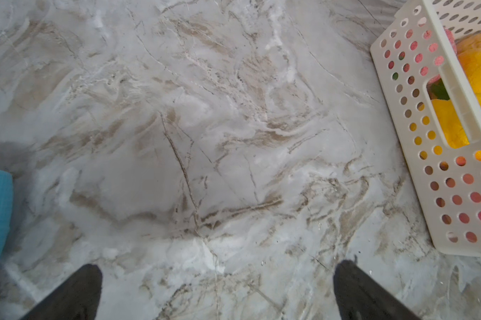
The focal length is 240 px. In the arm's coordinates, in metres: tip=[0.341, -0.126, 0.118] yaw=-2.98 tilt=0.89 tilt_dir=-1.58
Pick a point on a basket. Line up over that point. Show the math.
Basket: at (467, 189)
Where the gripper would land: (190, 260)
Gap right in the image ≈ 0.226 m
Gap up in the image ≈ 0.051 m
Image right, in the arm's axes = (cos(yaw), sin(yaw)) = (cos(-2.98), sin(-2.98)) = (-0.987, -0.161)
Image up, in the arm's axes = (-sin(yaw), cos(yaw)) = (0.161, -0.987)
Move = gap right × image right + gap up × image up = 0.226 × (-0.987, -0.161) + 0.051 × (0.161, -0.987) = (-0.215, -0.087) m
New position = tip + move = (0.341, -0.126) + (-0.215, -0.087) = (0.126, -0.213) m
Length of the move = √((-0.215)² + (-0.087)²) = 0.232 m
Already lined up (within 0.02 m)? 0.232 ≥ 0.02, so no
